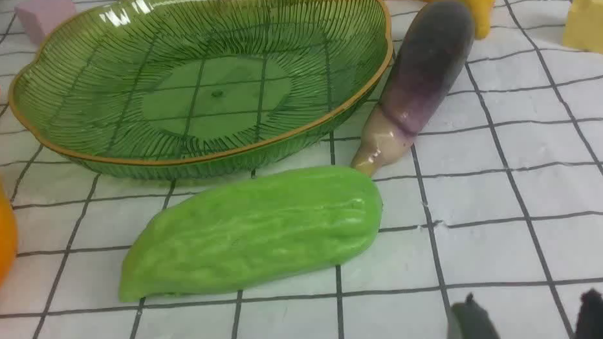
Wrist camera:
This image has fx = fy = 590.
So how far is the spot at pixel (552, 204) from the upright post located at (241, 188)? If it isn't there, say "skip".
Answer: skip
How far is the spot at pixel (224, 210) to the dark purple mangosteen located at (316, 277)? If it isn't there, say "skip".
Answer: skip
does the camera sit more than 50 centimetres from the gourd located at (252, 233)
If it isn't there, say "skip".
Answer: No.
